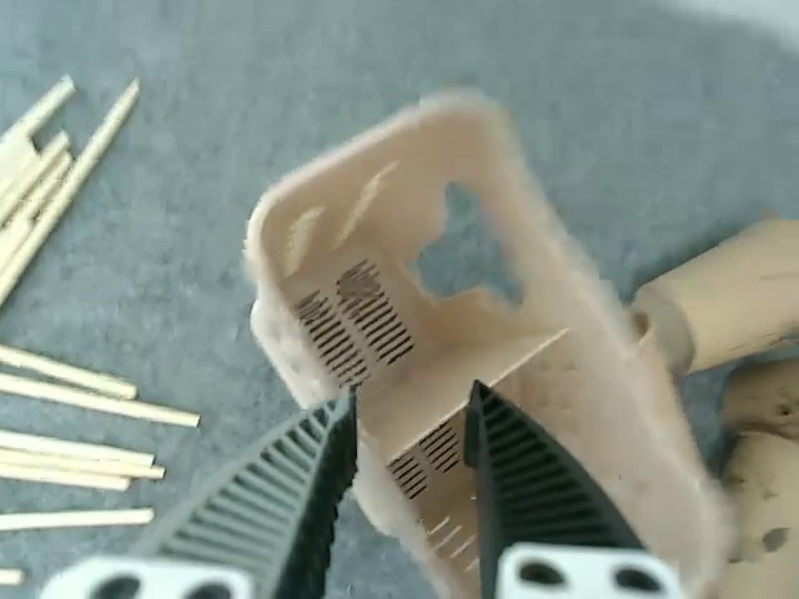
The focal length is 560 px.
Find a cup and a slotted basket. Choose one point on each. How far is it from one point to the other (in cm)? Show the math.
Cup: pixel (723, 301), depth ≈ 30.8 cm
Slotted basket: pixel (411, 250), depth ≈ 31.1 cm
Difference in the image plane ≈ 17.2 cm
Depth difference = 31.1 - 30.8 = 0.3 cm
Total distance = sqrt(difference in the image plane^2 + depth difference^2) = sqrt(17.2^2 + 0.3^2) = 17.2 cm
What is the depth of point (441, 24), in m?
0.341
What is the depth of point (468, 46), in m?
0.346
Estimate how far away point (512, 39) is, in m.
0.357
